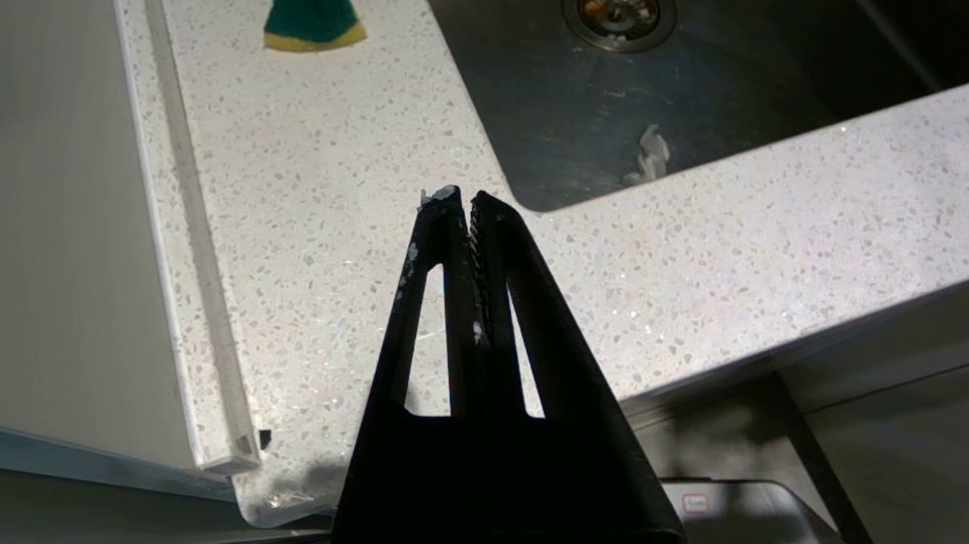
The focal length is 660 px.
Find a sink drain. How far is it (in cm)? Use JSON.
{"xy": [618, 3], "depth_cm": 66.2}
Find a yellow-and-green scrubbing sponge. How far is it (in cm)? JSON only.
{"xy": [313, 23], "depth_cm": 38.0}
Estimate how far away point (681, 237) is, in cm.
32.6
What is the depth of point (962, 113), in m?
0.370
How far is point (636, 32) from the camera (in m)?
0.647
